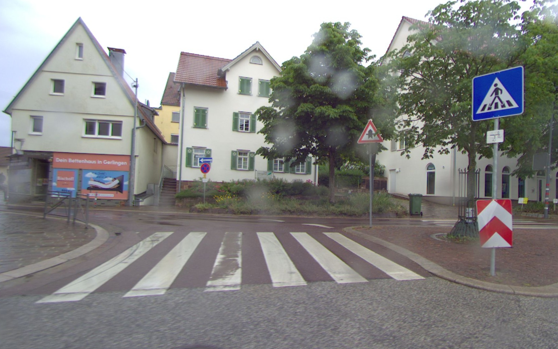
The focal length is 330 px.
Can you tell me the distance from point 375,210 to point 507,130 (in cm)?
818

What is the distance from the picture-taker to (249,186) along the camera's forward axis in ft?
69.1

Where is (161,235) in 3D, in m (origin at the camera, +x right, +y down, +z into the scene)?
(-3.17, 1.58, 8.96)

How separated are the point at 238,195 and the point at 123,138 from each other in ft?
27.8

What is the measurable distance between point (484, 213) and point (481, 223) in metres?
0.18

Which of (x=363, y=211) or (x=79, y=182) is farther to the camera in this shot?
(x=79, y=182)

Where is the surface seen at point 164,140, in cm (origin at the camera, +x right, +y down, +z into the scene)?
(-1125, -318, 3298)

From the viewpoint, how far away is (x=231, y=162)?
2363 cm

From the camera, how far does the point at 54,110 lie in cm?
2193

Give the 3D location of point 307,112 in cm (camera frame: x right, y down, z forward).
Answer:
(143, -301, 1661)

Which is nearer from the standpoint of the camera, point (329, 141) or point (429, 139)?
point (429, 139)

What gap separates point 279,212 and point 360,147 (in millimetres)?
6386

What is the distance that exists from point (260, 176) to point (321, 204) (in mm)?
7291

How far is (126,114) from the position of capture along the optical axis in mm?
22162

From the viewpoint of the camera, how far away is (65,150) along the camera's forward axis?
72.2ft

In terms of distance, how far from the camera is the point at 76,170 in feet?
72.1

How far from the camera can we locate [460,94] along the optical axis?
5.61 meters

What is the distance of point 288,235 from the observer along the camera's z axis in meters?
8.99

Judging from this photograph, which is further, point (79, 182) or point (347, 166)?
point (347, 166)

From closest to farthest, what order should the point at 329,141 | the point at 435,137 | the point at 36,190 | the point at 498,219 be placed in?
the point at 498,219
the point at 435,137
the point at 329,141
the point at 36,190

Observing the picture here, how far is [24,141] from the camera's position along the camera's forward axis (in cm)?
2176

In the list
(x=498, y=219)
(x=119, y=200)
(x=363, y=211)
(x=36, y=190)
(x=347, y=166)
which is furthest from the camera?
(x=347, y=166)

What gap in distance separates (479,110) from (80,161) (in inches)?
915
